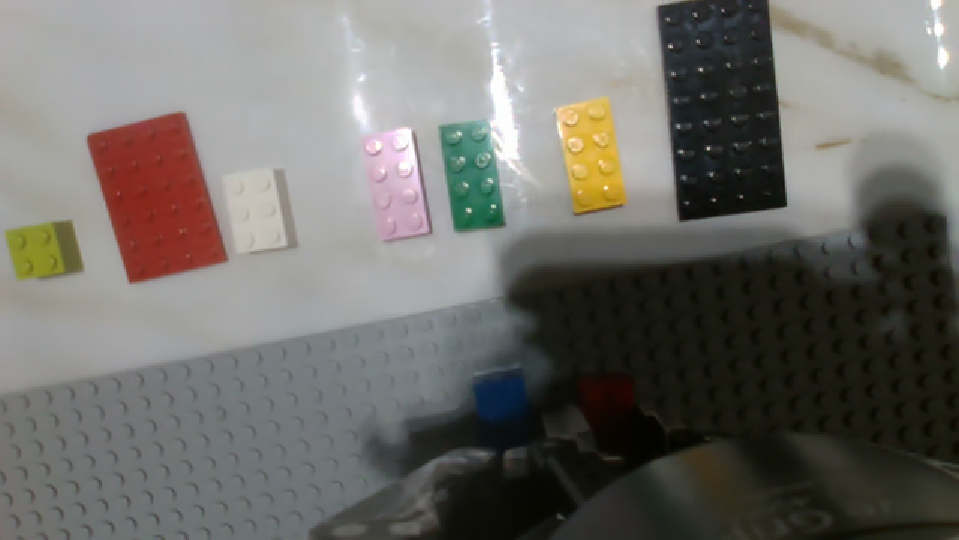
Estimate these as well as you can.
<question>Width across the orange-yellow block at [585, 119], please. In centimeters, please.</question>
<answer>1.5 centimetres</answer>
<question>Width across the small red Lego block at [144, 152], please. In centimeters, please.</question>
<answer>3.1 centimetres</answer>
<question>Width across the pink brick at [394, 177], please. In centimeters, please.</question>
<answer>1.6 centimetres</answer>
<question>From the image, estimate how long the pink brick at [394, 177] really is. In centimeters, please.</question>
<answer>3.1 centimetres</answer>
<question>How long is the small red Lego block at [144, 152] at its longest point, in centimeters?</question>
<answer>4.7 centimetres</answer>
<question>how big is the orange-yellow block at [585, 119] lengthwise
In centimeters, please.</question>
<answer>3.2 centimetres</answer>
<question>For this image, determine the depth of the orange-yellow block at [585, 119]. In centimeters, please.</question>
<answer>20.2 centimetres</answer>
